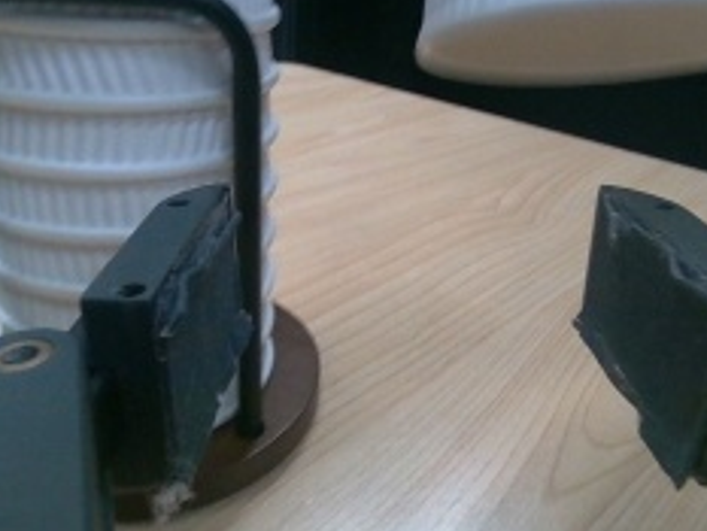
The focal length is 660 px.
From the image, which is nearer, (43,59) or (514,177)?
(43,59)

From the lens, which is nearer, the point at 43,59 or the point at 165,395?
the point at 165,395

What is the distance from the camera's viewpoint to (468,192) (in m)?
0.391

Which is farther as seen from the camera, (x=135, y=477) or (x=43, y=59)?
(x=43, y=59)

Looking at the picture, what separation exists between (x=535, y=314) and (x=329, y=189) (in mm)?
157

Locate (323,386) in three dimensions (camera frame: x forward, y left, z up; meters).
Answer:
(0.223, 0.010, -0.040)

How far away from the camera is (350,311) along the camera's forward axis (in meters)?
0.266

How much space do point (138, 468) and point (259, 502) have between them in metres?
0.102

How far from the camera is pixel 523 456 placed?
19.8 cm

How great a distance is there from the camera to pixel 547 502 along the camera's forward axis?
0.600 feet

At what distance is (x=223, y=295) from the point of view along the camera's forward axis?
0.108 m

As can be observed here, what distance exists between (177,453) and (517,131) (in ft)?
1.572

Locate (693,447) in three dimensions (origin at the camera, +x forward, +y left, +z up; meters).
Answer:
(0.082, -0.043, -0.023)

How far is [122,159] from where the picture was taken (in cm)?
14.2

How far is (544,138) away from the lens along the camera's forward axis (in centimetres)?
50.6

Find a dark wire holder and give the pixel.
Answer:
(247, 107)

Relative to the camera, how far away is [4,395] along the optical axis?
0.069 meters

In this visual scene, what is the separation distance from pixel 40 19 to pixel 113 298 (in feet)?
0.259
